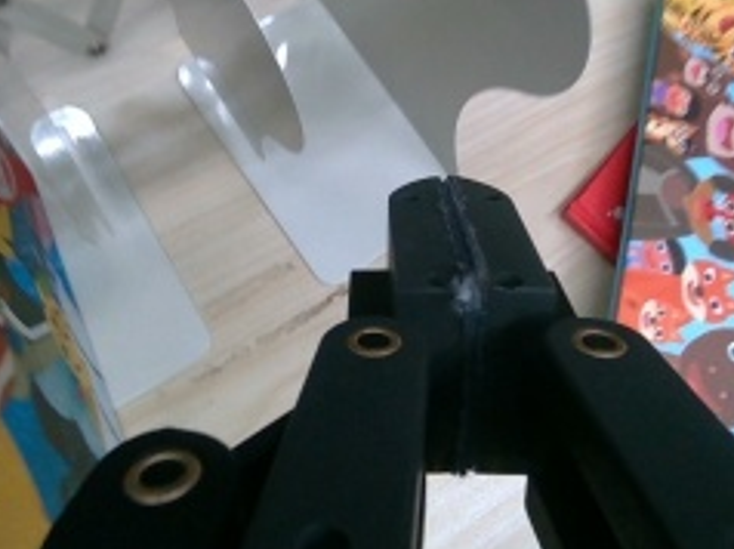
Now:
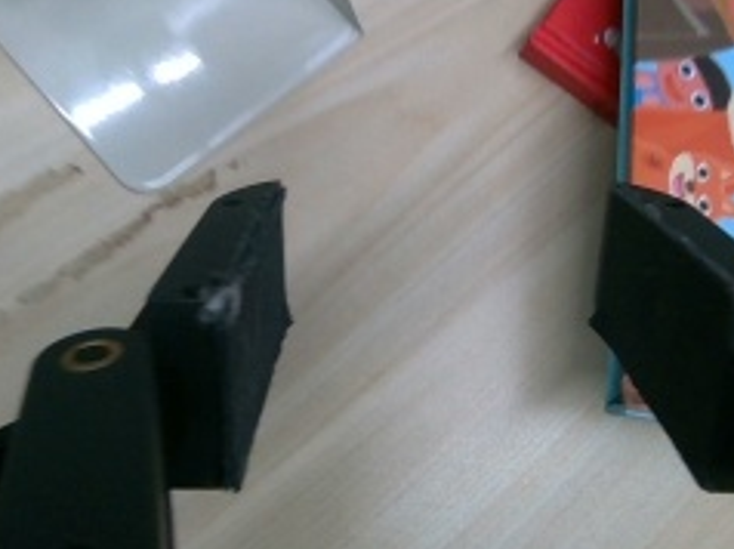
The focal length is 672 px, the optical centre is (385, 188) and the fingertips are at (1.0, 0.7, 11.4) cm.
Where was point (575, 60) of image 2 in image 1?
[593, 225]
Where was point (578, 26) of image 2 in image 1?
[598, 202]
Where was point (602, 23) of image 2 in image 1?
[614, 203]
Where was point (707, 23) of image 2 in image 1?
[678, 217]
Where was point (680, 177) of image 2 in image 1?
[646, 314]
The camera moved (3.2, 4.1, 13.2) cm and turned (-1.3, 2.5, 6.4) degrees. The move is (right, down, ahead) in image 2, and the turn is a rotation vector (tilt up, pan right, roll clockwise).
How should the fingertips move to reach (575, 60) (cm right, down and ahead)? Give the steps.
Same point in image 1: (593, 225)
Lens distortion: small
With the camera's turn undone = (593, 225) rotated by (1.3, -2.5, -6.4) degrees = (563, 188)
Parallax in y = 188 - 60 = 128 px
Pixels from centre = 188 - 188 = 0 px
Depth = (focal length × move down - pixels from centre × move ahead) / parallax = (672 × 4.1 - 0 × 13.2) / 128 = (2755.2 - 0) / 128 = 2755.2 / 128 = 21.5 cm
Right of the camera = (x - centre x) × depth / focal length = (575 - 385) × 21.5 / 672 = 6.1 cm
Down from the camera = (y - centre y) × depth / focal length = (60 - 188) × 21.5 / 672 = -4.1 cm
Offset = (right, down, depth) - fingertips = (6.1, -4.1, 21.5) - (1.0, 0.7, 11.4) = (5.1, -4.8, 10.1) cm
Is that point where the fingertips would close? no
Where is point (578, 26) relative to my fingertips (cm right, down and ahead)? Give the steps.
Same point in image 1: (598, 202)
Lens distortion: small
With the camera's turn undone = (598, 202) rotated by (1.3, -2.5, -6.4) degrees = (566, 165)
Parallax in y = 165 - 26 = 139 px
Pixels from centre = 165 - 188 = -23 px
Depth = (focal length × move down - pixels from centre × move ahead) / parallax = (672 × 4.1 - (-23) × 13.2) / 139 = (2755.2 - (-303.6)) / 139 = 3058.8 / 139 = 22.0 cm
Right of the camera = (x - centre x) × depth / focal length = (578 - 385) × 22.0 / 672 = 6.3 cm
Down from the camera = (y - centre y) × depth / focal length = (26 - 188) × 22.0 / 672 = -5.3 cm
Offset = (right, down, depth) - fingertips = (6.3, -5.3, 22.0) - (1.0, 0.7, 11.4) = (5.3, -6.0, 10.6) cm
Is that point where the fingertips would close? no
